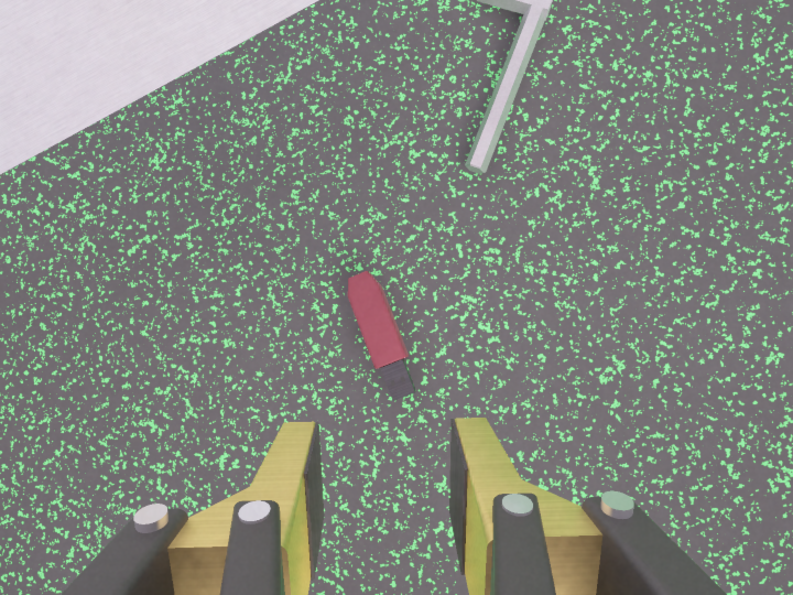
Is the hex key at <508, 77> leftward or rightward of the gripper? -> right
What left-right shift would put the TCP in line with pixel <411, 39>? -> 0.4 inches right
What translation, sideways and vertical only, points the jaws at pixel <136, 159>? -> 3.8 inches left; 2.4 inches up
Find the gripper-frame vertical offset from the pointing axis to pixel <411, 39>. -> 4.1 inches up
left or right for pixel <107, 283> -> left
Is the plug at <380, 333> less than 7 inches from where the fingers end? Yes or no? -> yes
